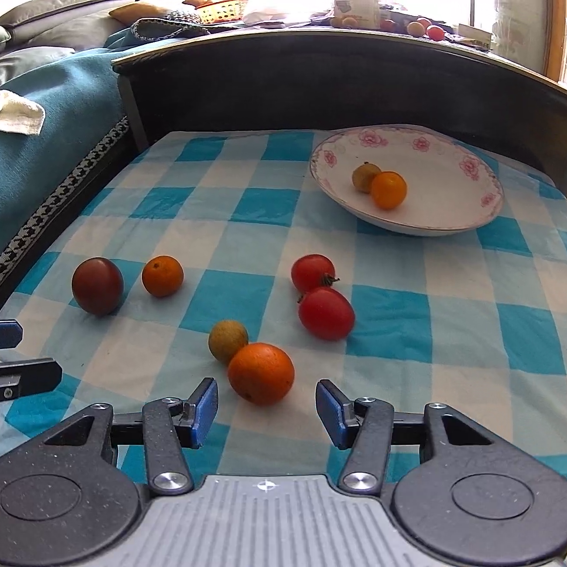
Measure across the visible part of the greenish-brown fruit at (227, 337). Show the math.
True size: about 2.5 cm
Edges: (212, 354), (241, 323)
Size in the image = sqrt((241 - 212)^2 + (354 - 323)^2) = 42 px
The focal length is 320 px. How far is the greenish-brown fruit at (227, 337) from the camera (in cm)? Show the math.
Distance = focal length * true size / size in the image = 320 * 2.5 / 42 = 19.0 cm
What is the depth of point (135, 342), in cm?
20.6
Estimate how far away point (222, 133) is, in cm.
37.8
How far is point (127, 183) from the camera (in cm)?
33.7
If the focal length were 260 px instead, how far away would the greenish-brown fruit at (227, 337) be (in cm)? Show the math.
Distance = focal length * true size / size in the image = 260 * 2.5 / 42 = 15.5 cm
